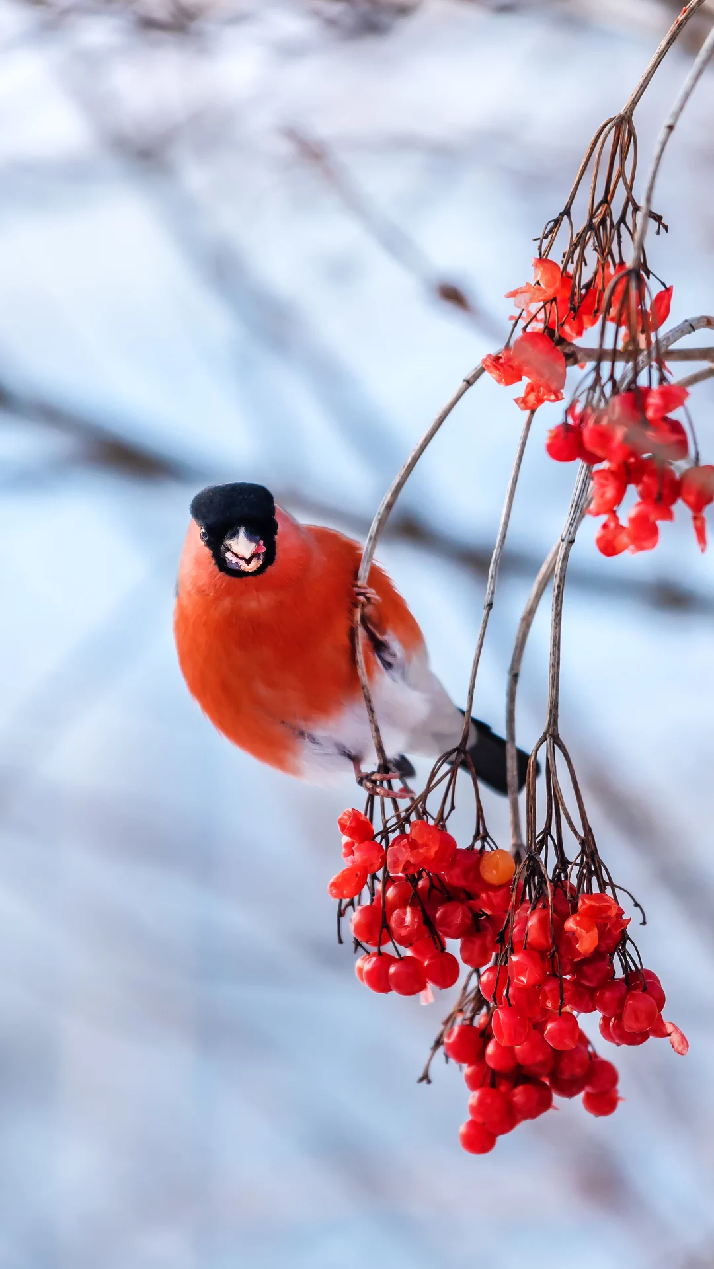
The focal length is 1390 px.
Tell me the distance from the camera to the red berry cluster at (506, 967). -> Roughly 39.7 cm from the viewpoint.
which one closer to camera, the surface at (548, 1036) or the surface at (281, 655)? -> I'd say the surface at (548, 1036).
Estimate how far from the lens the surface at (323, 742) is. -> I'd say 53.7 cm.
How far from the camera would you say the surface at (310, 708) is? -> 52.8 cm.
